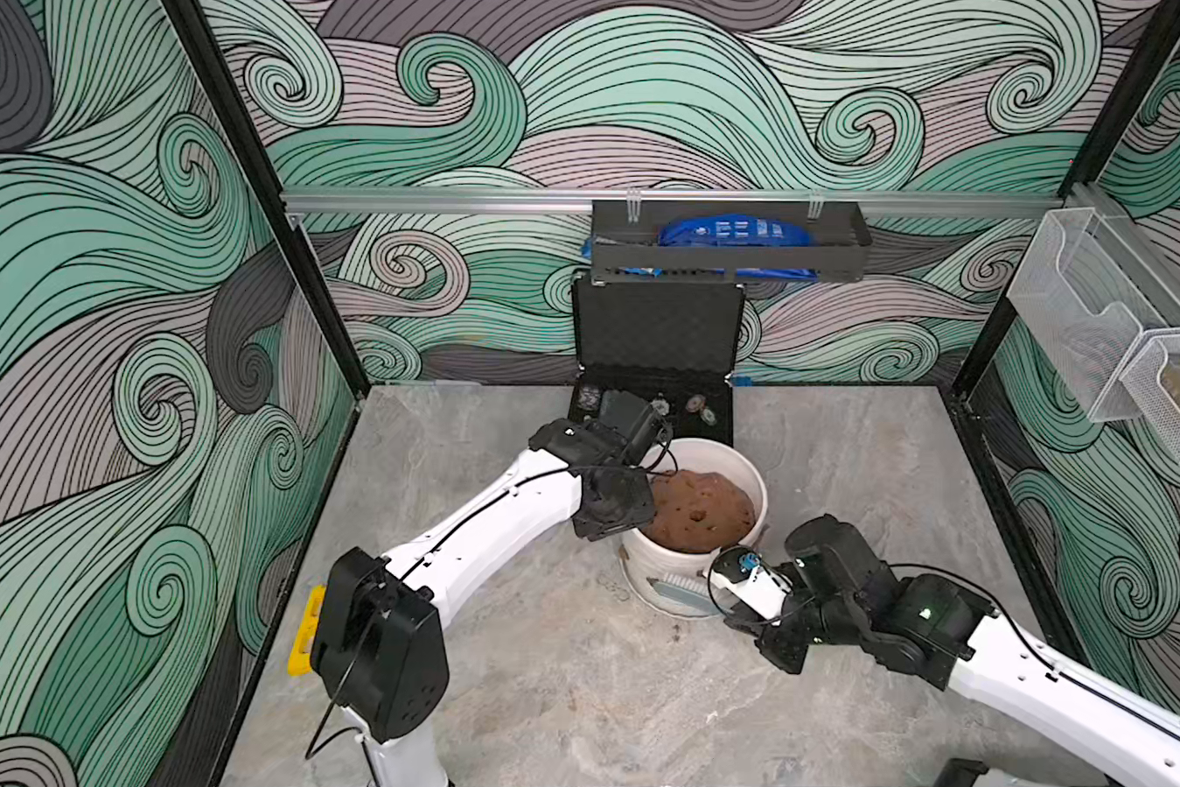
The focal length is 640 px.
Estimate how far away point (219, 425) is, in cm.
85.8
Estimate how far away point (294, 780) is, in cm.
79.2
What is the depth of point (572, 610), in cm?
94.0
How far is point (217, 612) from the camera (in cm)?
85.5
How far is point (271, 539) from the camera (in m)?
0.978
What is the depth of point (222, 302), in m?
0.868
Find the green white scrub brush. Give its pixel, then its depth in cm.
(683, 585), 75.0 cm
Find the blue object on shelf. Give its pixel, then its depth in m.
(680, 234), 0.946 m
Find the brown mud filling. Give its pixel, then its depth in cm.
(701, 512), 92.0 cm
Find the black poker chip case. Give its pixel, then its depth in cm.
(674, 344), 115.2 cm
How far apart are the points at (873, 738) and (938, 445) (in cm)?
54.7
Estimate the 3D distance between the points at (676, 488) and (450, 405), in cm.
51.4
